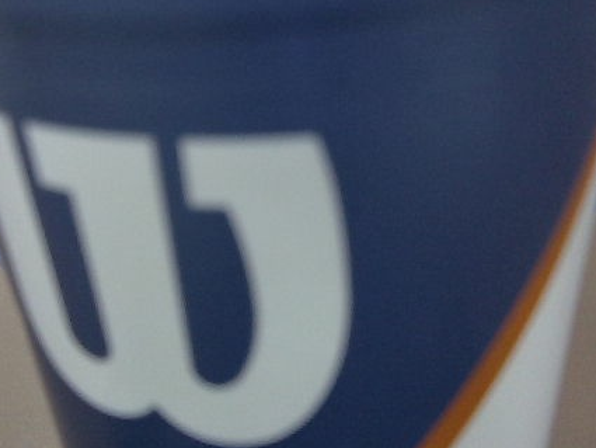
In the real scene, pixel (157,358) and pixel (98,51) are separated by 0.056m, point to point.
In this image, the depth of pixel (68,166) is roughly 0.113m.
The photo places pixel (310,83) at a depth of 0.104m.
Measured from the camera, pixel (98,51) is 0.110m away.
The straight-line distance between pixel (208,329) and pixel (293,52) is 0.049m.
In this image, the depth of pixel (293,52) is roughly 0.104m.
